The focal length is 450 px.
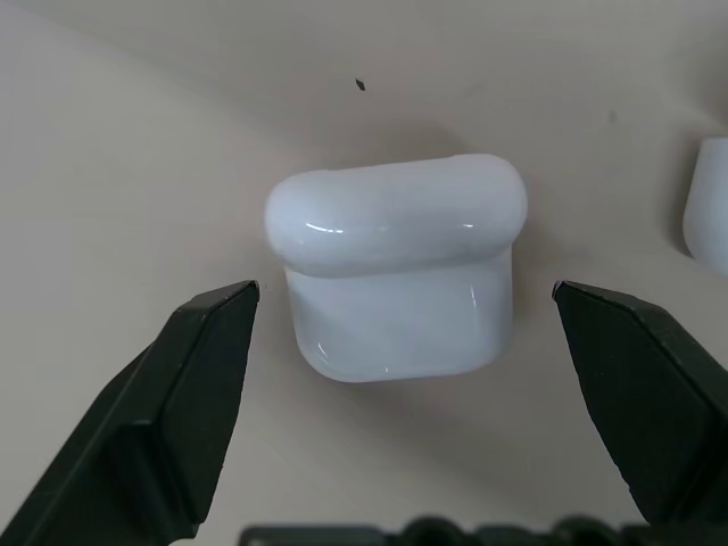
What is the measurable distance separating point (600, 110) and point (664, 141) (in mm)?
16

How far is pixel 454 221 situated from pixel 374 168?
0.019m

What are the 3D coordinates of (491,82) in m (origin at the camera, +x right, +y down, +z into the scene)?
(0.028, -0.042, 0.098)

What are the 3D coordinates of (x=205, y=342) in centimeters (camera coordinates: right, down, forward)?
(-2.5, 1.1, 7.0)

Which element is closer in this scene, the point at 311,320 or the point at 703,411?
the point at 703,411

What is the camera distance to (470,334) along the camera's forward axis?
0.097m

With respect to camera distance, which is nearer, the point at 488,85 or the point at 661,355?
the point at 661,355

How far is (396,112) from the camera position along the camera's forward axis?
3.95 inches

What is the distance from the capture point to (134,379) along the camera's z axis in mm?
63

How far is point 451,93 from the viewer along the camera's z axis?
0.099 m

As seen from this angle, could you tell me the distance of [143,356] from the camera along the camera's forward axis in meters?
0.067

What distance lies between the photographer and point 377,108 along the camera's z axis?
10.1 cm

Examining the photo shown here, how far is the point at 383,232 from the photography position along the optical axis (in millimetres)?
84

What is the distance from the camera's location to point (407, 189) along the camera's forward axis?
8.4 centimetres

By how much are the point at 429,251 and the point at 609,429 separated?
0.045m

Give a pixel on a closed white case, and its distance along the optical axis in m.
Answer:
(391,261), 0.088 m

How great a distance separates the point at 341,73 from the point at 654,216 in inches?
3.10
